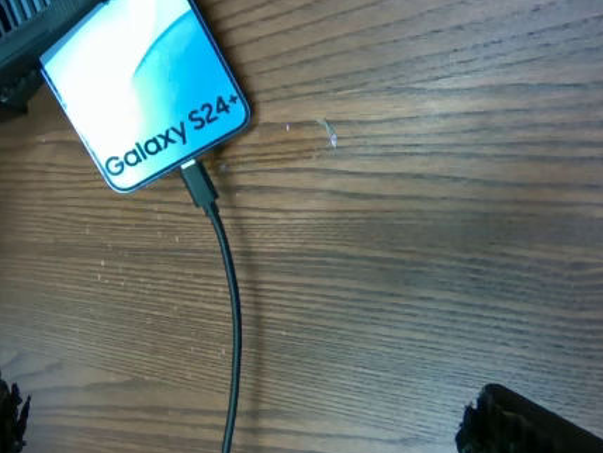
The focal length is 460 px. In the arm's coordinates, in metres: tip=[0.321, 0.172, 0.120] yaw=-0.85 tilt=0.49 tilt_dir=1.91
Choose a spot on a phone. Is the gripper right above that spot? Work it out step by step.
Phone: pixel (148, 92)
Going straight down, the gripper lands at: (382, 252)
Error right in the picture ≈ -0.107 m
Error up in the picture ≈ 0.070 m
Picture right, in the arm's axes = (cos(yaw), sin(yaw)) = (cos(-0.85), sin(-0.85)) = (0.660, -0.751)
Picture up, in the arm's axes = (-sin(yaw), cos(yaw)) = (0.751, 0.660)
Move = error right × picture right + error up × picture up = -0.107 × (0.660, -0.751) + 0.070 × (0.751, 0.660) = (-0.018, 0.127) m
Goal = tip + move = (0.321, 0.172) + (-0.018, 0.127) = (0.303, 0.299) m
Length of the move = √((-0.018)² + 0.127²) = 0.128 m
Lined up (within 0.02 m)? 0.128 ≥ 0.02, so no
